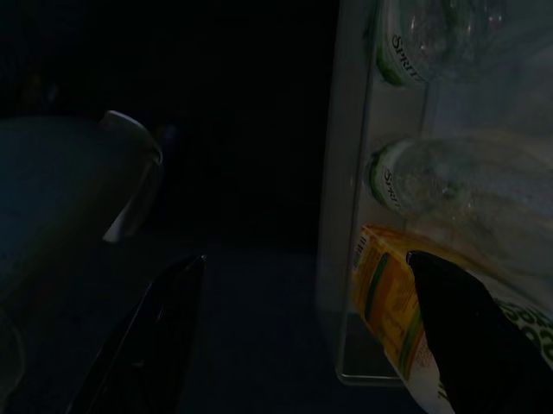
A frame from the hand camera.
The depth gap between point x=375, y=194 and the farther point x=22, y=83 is 11 inches.
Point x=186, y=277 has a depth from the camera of 4 inches.
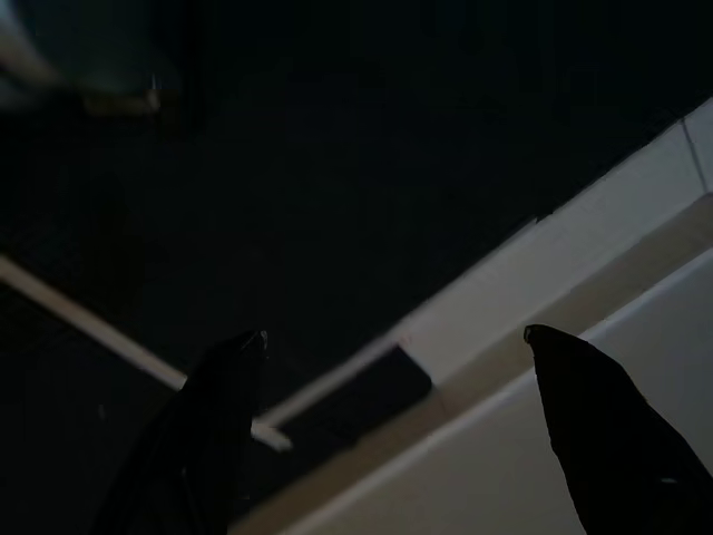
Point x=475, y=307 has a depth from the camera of 26 inches.
